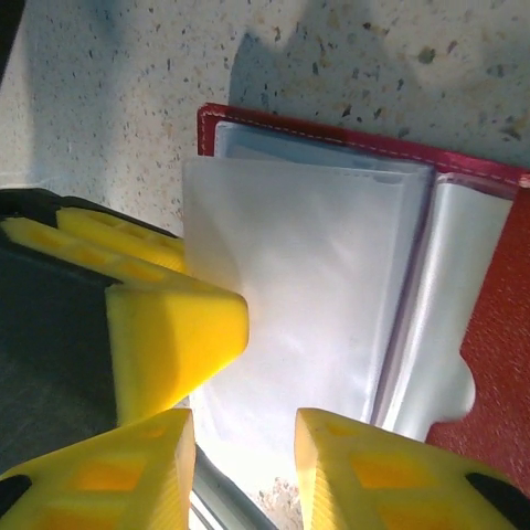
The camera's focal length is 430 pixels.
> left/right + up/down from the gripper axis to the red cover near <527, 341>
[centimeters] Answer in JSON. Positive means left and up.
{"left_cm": -5.5, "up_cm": 2.3}
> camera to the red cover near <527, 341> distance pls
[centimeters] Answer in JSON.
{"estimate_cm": 8.4}
